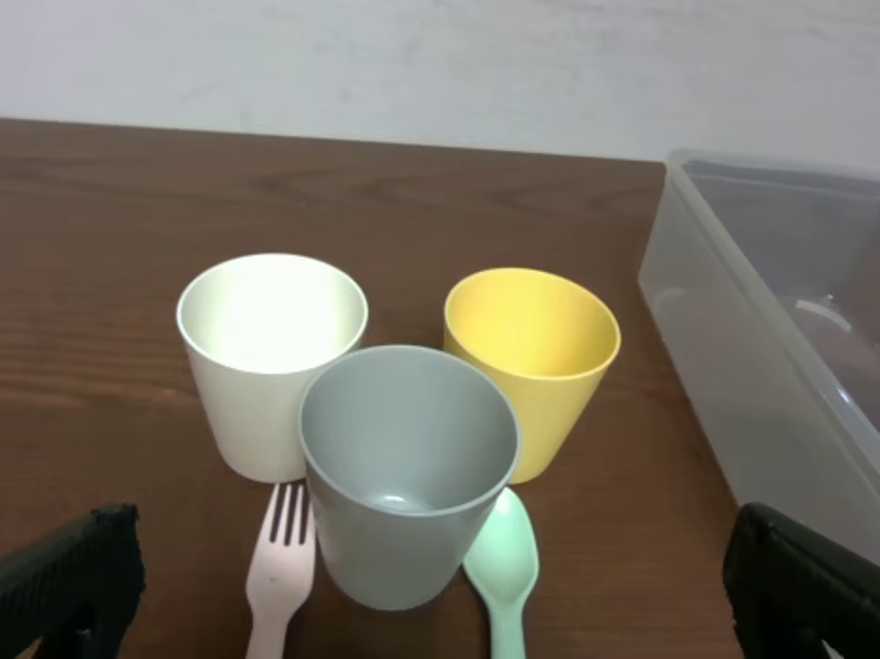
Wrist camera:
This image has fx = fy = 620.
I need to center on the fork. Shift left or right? Left.
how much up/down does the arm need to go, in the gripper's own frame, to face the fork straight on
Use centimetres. Down by 12.9 centimetres.
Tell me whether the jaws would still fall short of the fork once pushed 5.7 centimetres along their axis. Yep.
